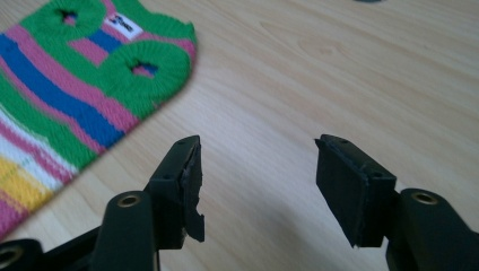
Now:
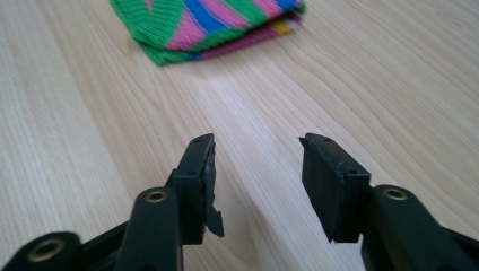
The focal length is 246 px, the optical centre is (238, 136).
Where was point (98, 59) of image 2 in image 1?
out of view
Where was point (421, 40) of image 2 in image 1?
[277, 99]
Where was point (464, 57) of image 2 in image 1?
[335, 105]
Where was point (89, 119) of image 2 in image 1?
out of view
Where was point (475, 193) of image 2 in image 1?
out of view
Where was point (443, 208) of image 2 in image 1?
out of view
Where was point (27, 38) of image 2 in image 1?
out of view
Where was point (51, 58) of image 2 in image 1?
out of view
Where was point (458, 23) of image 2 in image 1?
[324, 51]
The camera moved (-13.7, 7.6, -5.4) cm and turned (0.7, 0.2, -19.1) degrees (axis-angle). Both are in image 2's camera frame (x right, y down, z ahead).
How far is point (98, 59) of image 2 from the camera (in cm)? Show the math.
Same point in image 1: out of view, so can't triangulate
Estimated depth ~ 17.0 cm
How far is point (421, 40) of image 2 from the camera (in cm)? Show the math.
Same point in image 1: (277, 99)
Lens distortion: small
Without the rotation = (277, 99) rotated by (-0.7, -0.2, 19.1) degrees = (286, 117)
Parallax in x = 286 - 421 = -135 px
Pixels from centre = 286 - 238 = 48 px
Depth = (focal length * move right - pixels from centre * move ahead) / parallax = (246 * (-13.7) - 48 * (-5.4)) / (-135) = (-3370.2 - (-259.2)) / (-135) = -3111 / (-135) = 23.0 cm
